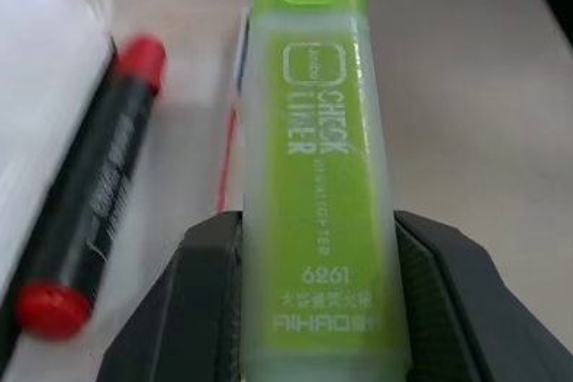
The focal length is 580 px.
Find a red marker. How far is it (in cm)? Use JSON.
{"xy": [55, 301], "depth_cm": 14.2}
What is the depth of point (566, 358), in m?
0.061
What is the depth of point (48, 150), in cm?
17.3
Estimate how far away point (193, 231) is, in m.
0.090
